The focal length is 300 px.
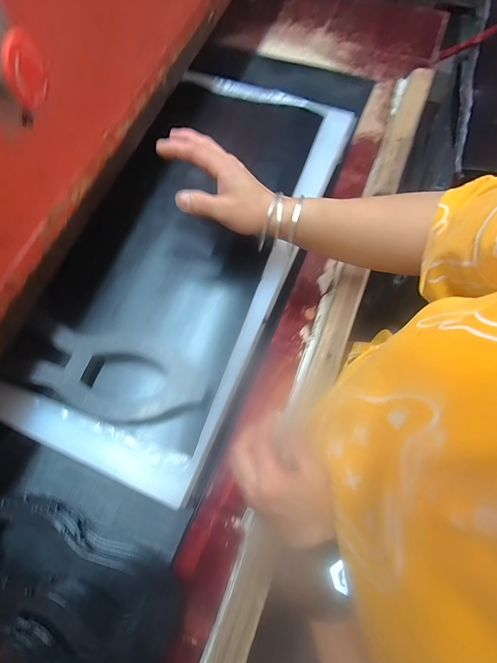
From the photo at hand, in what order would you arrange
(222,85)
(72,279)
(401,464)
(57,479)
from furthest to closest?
(222,85) > (72,279) > (57,479) > (401,464)

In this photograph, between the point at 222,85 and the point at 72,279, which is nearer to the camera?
the point at 72,279

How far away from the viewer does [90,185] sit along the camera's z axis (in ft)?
1.111

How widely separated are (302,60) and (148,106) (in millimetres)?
416

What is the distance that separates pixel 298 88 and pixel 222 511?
2.367 feet

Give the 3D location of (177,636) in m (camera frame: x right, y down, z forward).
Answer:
(-0.071, 0.306, 0.251)

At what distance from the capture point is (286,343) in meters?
0.406

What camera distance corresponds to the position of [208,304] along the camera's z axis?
376mm

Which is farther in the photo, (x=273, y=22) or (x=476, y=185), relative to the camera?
(x=273, y=22)

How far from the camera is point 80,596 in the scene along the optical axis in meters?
0.230

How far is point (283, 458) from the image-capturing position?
26.7cm

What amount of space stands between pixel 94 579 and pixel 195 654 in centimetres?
12.6

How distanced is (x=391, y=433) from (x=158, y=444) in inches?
8.41

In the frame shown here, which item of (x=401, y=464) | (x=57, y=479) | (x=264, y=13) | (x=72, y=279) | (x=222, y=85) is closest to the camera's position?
(x=401, y=464)

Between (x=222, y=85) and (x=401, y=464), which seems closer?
(x=401, y=464)

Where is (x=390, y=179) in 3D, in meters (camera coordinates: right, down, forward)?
(0.204, -0.217, 0.525)

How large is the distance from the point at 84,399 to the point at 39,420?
0.064 m

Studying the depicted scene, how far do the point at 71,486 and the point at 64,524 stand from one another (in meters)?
0.047

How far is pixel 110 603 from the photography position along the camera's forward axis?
237 millimetres

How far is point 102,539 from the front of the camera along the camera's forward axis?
0.877ft

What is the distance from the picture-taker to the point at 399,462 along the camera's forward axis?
183 millimetres

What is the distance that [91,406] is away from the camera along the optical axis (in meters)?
0.280

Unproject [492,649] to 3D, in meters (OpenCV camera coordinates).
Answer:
(0.111, 0.149, 0.135)
